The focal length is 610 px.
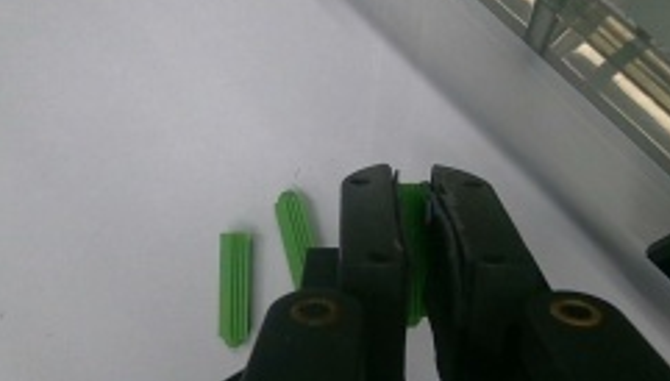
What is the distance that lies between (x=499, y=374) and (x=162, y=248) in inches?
3.64

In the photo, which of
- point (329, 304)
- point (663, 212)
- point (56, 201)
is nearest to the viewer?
point (329, 304)

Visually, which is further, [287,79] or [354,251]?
[287,79]

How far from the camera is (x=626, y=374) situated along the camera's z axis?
0.192 ft

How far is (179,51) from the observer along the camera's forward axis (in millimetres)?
148

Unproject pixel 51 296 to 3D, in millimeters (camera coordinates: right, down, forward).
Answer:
(-69, 26, 149)

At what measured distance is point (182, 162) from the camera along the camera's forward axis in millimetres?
145

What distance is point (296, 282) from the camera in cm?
13.4

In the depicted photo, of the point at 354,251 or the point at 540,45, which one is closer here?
the point at 354,251

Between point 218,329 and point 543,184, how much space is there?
8.0cm

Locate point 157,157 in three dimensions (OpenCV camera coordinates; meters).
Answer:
(-0.042, -0.008, 0.147)

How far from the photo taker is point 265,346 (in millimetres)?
64

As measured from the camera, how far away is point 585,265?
125 millimetres

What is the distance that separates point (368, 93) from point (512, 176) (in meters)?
0.04

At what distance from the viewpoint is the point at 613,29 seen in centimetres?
9.0

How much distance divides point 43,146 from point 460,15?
0.347 feet

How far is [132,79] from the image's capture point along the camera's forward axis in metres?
0.15
